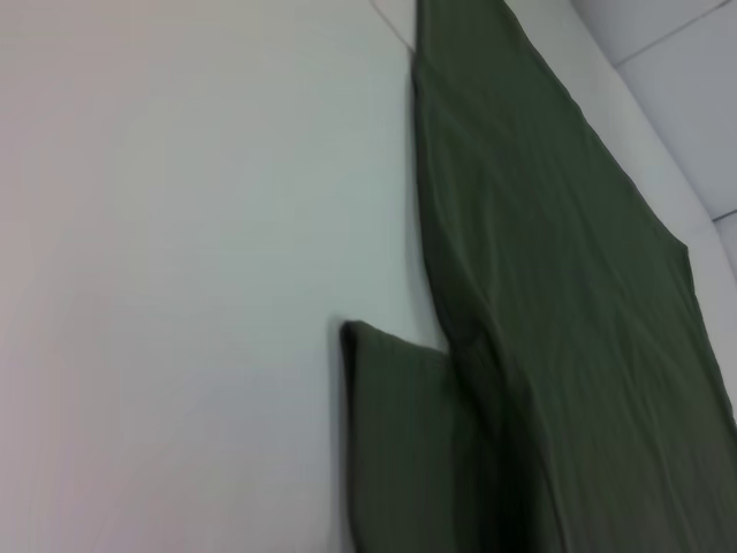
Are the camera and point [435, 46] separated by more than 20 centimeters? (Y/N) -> Y
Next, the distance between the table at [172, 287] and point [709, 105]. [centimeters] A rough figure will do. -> about 111 centimeters
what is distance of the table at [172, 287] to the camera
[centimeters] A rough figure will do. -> about 19 centimeters
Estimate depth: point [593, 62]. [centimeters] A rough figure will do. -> about 92 centimeters
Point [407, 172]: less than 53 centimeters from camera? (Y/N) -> Y
